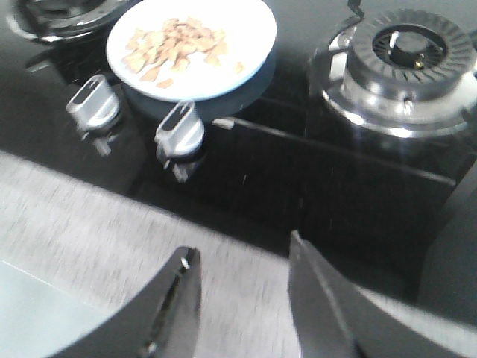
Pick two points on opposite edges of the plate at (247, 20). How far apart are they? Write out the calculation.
Physical size ≈ 17.7 cm
Edges: (106, 50), (270, 50)
Size in the image = 270 - 106 = 164 px
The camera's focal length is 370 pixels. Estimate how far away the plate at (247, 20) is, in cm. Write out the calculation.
Depth = focal length × physical size / size in the image = 370 × 17.7 / 164 = 39.9 cm
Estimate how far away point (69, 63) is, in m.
0.436
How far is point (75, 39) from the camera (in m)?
0.460
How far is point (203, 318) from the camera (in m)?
0.269
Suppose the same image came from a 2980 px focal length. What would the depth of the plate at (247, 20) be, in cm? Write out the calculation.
Depth = focal length × physical size / size in the image = 2980 × 17.7 / 164 = 321.6 cm
